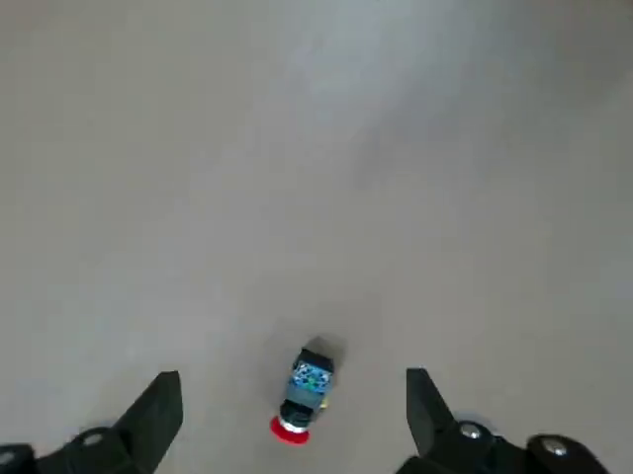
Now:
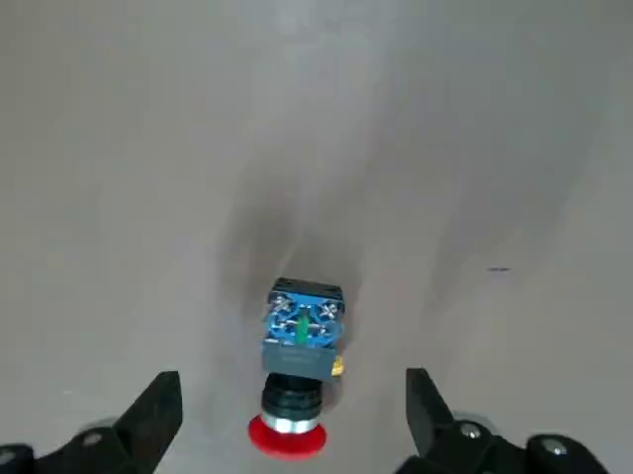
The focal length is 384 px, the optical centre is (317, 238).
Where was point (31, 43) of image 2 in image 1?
[200, 201]
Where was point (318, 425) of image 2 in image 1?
[306, 430]
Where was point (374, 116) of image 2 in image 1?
[371, 278]
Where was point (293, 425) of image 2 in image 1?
[293, 428]
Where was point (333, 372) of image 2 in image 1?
[321, 406]
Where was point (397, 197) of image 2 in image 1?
[373, 321]
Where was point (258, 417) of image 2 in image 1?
[276, 417]
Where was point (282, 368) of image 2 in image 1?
[295, 399]
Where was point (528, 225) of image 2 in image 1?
[438, 350]
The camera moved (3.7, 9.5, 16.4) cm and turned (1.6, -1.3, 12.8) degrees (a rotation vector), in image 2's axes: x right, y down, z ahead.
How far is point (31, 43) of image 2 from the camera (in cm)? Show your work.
In image 1: (200, 201)
Lens distortion: small
With the camera's turn undone = (200, 201) rotated by (-1.6, 1.3, -12.8) degrees = (205, 238)
Disparity in y = 238 - 43 = 195 px
Pixels from centre = 238 - 238 = 0 px
Depth = (focal length * move down - pixels from centre * move ahead) / disparity = (384 * 9.5 - 0 * 16.4) / 195 = (3648 - 0) / 195 = 3648 / 195 = 18.7 cm
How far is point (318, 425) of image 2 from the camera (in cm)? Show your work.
In image 1: (306, 430)
Lens distortion: small
With the camera's turn undone = (306, 430) rotated by (-1.6, 1.3, -12.8) degrees = (359, 440)
Disparity in x = 359 - 318 = 41 px
Pixels from centre = 359 - 317 = 42 px
Depth = (focal length * move right - pixels from centre * move ahead) / disparity = (384 * 3.7 - 42 * 16.4) / 41 = (1420.8 - 688.8) / 41 = 732 / 41 = 17.9 cm
